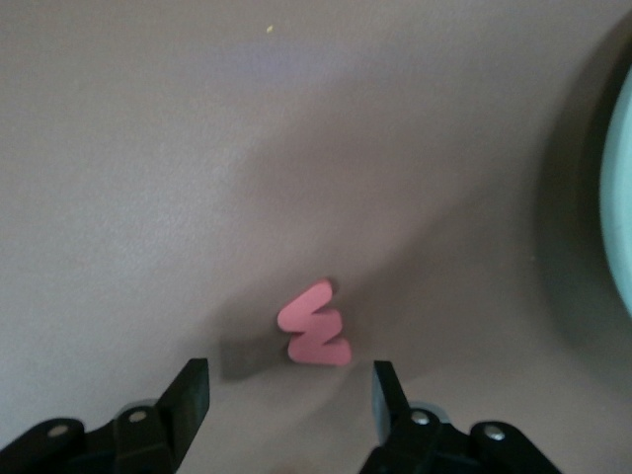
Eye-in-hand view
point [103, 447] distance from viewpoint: 11 centimeters.
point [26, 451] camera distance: 10 centimeters.
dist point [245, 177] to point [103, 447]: 10 centimeters.
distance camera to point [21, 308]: 16 centimeters.
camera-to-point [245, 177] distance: 15 centimeters.
